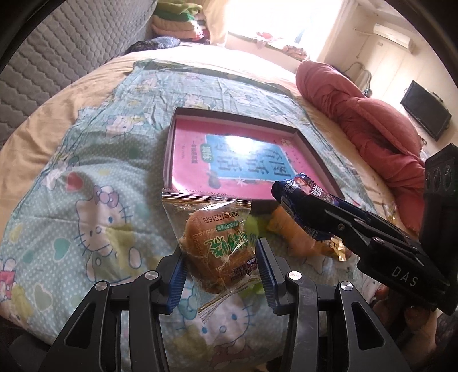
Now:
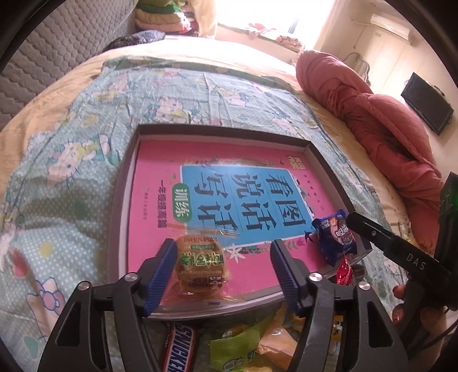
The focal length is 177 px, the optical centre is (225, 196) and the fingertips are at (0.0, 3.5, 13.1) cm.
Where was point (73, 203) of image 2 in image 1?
[129, 148]
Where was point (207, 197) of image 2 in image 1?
[223, 152]
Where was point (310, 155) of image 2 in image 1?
[298, 139]
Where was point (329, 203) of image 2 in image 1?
[311, 170]
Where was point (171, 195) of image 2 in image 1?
[200, 148]
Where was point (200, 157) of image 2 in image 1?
[218, 131]
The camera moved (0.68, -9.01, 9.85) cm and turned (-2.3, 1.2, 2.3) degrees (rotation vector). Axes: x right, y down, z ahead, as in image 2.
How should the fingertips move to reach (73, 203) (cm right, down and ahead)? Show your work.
Same point in image 1: (129, 148)
Lens distortion: too large to triangulate
Estimated depth ≈ 14.5 cm
Right of the camera ≈ -17.1 cm
Down from the camera ≈ 0.7 cm
Offset = (right, down, depth) − fingertips = (-17.1, 0.7, 14.5) − (0.0, 3.5, 13.1) = (-17.1, -2.8, 1.4) cm
Between the fingers? no
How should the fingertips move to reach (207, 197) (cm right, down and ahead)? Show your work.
Same point in image 1: (223, 152)
Lens distortion: small
Corrected for the turn = (223, 152) rotated by (2.3, -1.2, -2.3) degrees = (217, 145)
Disparity in y = 145 − 197 = -52 px
Pixels from centre = 145 − 196 = -51 px
Depth = (focal length × move down − pixels from centre × move ahead) ÷ disparity = (177 × (-9.01) − (-51) × 9.85) ÷ (-52) = (-1594.77 − (-502.35)) ÷ (-52) = -1092.42 ÷ (-52) = 21.0 cm
Right of the camera = (x − centre x) × depth ÷ focal length = (207 − 225) × 21.0 ÷ 177 = -2.1 cm
Down from the camera = (y − centre y) × depth ÷ focal length = (197 − 196) × 21.0 ÷ 177 = 0.1 cm
Offset = (right, down, depth) − fingertips = (-2.1, 0.1, 21.0) − (0.0, 3.5, 13.1) = (-2.1, -3.4, 7.9) cm
Between the fingers? no
